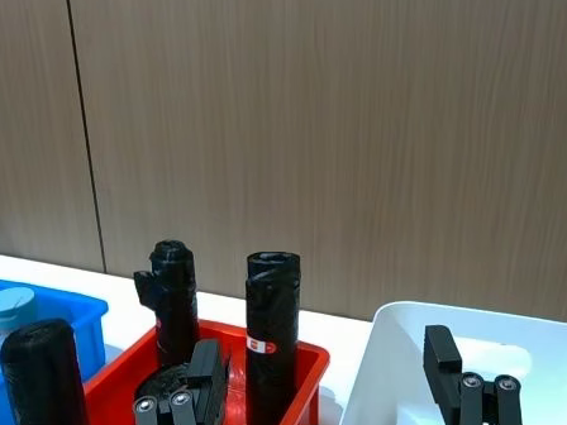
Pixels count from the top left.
How much distance separates the camera from pixel 487,165? In centimetres, please. -> Pixel 487,165 sits about 52.3 cm away.
Okay, pixel 244,414 versus pixel 208,268: which one's closer to the camera? -> That would be pixel 244,414.
what is distance of pixel 495,27 to the camera
In centimetres, please. -> Depth: 47.5 cm.
Where along the depth axis is pixel 103,72, counting from the camera? In centimetres, please. -> Its depth is about 65.7 cm.
Which of the two, pixel 290,369 or pixel 77,149, is further from the camera? -> It's pixel 77,149.
